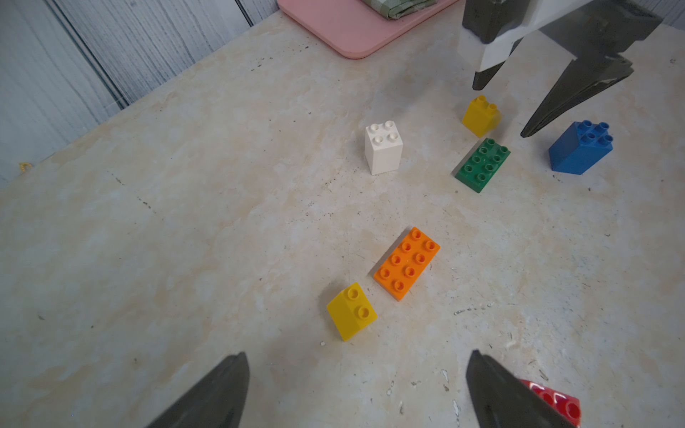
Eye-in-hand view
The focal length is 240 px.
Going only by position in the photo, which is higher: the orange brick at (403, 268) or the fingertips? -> The orange brick at (403, 268).
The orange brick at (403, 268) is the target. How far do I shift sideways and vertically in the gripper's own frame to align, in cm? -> 4.9 cm to the right and 4.5 cm down.
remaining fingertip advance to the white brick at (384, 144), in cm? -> 18.2 cm.
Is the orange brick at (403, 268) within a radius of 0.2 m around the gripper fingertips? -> Yes.
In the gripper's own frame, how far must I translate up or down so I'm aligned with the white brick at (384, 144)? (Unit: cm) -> 4.5 cm up.
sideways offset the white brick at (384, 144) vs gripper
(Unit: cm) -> 3.5 cm to the right.
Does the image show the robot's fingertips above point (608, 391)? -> Yes.
